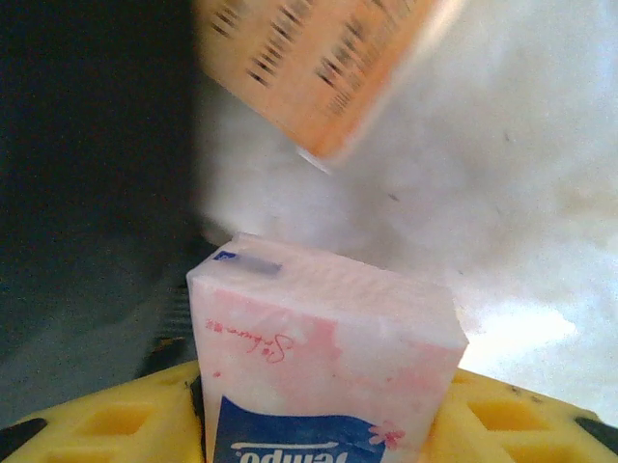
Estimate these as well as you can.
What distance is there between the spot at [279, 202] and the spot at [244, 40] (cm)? 6.8
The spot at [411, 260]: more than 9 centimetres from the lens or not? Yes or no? yes
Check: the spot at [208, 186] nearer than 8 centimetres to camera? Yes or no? no
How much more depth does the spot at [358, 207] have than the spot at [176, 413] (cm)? 9.5
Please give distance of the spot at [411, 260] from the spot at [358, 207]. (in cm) 3.2
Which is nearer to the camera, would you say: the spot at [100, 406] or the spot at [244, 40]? spot at [100, 406]
